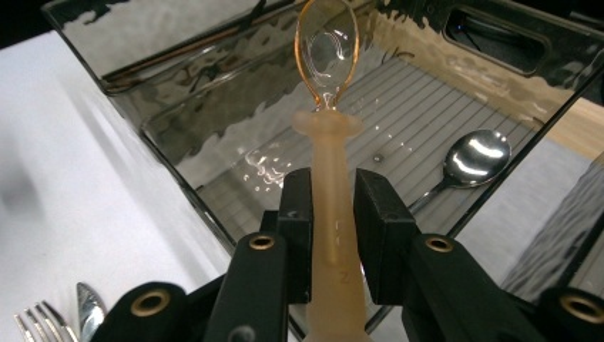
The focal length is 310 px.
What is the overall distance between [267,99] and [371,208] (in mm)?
167

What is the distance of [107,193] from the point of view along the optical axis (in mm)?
240

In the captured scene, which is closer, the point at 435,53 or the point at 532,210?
the point at 532,210

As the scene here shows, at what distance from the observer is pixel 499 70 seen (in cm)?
25.8

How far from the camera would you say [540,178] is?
0.225 m

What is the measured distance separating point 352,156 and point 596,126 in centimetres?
19.9

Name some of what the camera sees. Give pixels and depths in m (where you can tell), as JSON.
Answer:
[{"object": "metal spoon", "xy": [473, 157], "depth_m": 0.217}, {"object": "clear plastic spoon", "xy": [328, 86]}]

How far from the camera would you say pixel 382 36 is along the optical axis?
283 mm

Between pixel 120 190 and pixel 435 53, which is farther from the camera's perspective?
pixel 435 53

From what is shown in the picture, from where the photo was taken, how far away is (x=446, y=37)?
0.278 meters

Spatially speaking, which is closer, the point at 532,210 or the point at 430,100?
the point at 532,210

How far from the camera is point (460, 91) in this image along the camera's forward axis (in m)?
0.282

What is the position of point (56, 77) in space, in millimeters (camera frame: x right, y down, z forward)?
(-263, -100, 329)

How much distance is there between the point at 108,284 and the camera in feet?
0.651

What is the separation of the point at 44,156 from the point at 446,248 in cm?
32.4

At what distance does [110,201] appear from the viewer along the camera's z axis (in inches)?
9.25

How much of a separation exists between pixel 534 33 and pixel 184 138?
0.853 feet

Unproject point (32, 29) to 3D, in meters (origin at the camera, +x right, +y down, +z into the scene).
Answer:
(-0.347, -0.183, 0.397)
